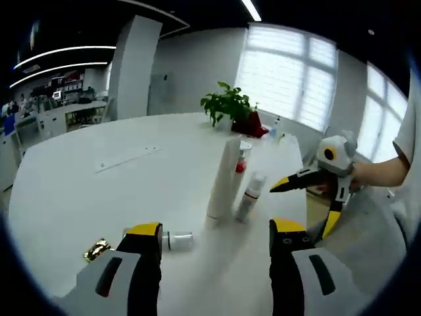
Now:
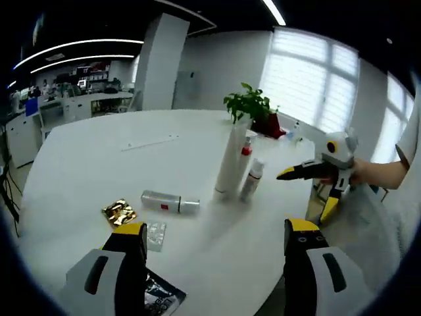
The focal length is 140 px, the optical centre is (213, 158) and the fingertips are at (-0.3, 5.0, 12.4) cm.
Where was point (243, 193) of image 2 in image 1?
[239, 213]
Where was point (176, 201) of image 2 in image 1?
[165, 236]
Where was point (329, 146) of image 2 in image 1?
[327, 153]
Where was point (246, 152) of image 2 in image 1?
[240, 169]
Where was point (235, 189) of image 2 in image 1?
[230, 209]
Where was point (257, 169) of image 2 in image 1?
[255, 187]
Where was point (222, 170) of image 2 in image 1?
[214, 193]
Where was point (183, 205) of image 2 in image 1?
[173, 240]
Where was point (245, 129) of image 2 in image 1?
[237, 142]
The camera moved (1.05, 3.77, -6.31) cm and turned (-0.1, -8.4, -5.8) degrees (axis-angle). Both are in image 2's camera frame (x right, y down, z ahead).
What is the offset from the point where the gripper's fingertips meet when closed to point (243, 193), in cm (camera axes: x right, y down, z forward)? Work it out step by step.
Same point in image 1: (239, 213)
Lens distortion: too large to triangulate
Estimated depth ≈ 33.6 cm
Right of the camera ≈ 7.4 cm
Down from the camera ≈ 8.7 cm
From the fingertips = (right, down, depth) - fingertips = (7.4, 8.7, 33.6) - (-0.3, 5.0, 12.4) = (7.7, 3.7, 21.2) cm
Would closing now pinch that exact spot? no
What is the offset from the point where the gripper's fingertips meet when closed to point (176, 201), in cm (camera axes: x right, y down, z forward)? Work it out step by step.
Same point in image 1: (165, 236)
Lens distortion: too large to triangulate
Estimated depth ≈ 26.5 cm
Right of the camera ≈ -7.4 cm
Down from the camera ≈ 8.6 cm
From the fingertips = (right, down, depth) - fingertips = (-7.4, 8.6, 26.5) - (-0.3, 5.0, 12.4) = (-7.1, 3.6, 14.1) cm
Would closing now pinch that exact spot? no
